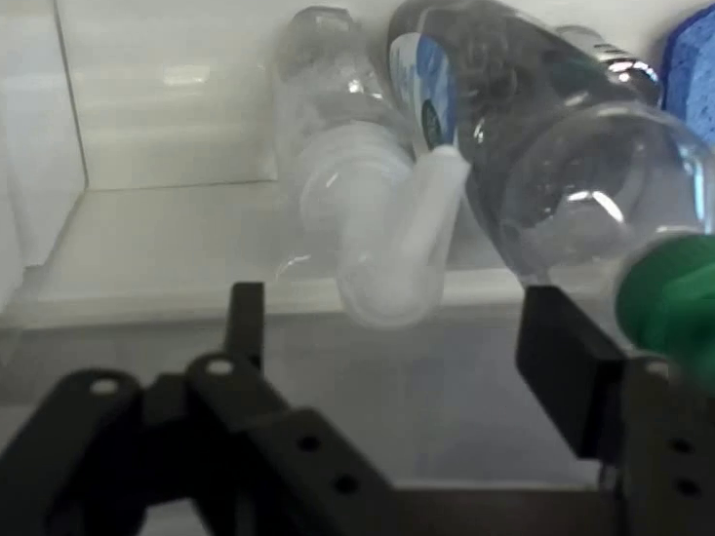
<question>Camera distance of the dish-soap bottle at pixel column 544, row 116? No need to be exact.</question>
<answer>8 in</answer>
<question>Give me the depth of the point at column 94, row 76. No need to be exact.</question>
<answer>13 in</answer>
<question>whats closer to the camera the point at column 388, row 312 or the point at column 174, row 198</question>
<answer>the point at column 388, row 312</answer>
